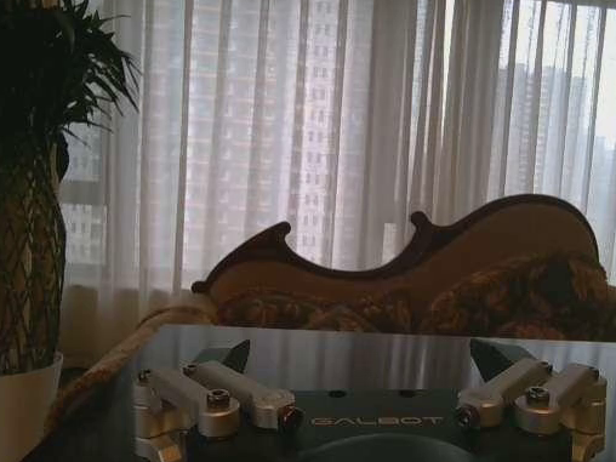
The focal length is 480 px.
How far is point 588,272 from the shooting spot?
5.561 ft

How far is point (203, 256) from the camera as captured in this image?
98.69 inches

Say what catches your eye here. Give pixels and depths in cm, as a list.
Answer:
- potted plant (15, 220): 171.5 cm

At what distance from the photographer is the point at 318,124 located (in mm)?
2493

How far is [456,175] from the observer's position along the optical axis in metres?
2.553

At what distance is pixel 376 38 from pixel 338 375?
2293 mm

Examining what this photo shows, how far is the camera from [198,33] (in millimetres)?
2443

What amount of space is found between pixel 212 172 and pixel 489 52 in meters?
1.611

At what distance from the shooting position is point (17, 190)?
1.708 meters

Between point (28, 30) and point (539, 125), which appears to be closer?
point (28, 30)

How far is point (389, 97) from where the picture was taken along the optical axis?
2.503 meters

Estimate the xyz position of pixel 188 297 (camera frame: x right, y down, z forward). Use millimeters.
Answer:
(-445, 250, 1817)

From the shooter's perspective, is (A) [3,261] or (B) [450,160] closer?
(A) [3,261]

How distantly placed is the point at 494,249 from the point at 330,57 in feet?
4.252

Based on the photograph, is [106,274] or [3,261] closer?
[3,261]

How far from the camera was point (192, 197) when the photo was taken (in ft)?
8.161

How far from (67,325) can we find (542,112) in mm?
2778

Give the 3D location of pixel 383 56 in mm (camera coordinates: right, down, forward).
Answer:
(397, -912, 2488)
